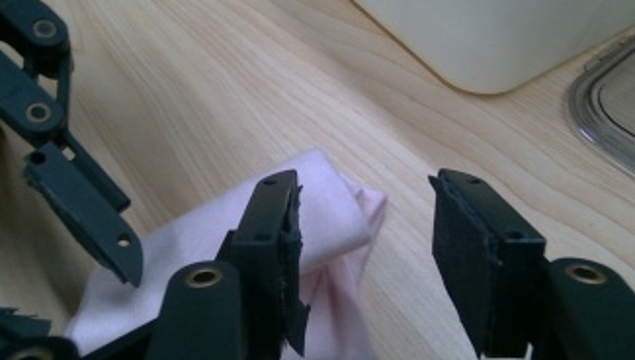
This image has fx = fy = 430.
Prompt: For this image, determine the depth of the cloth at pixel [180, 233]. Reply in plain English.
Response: That's 12.0 cm.

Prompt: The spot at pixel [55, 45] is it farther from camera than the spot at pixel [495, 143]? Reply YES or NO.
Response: NO.

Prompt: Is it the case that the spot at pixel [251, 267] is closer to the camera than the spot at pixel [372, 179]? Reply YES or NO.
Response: YES.

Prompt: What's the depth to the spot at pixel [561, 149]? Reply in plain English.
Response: 18.2 cm.

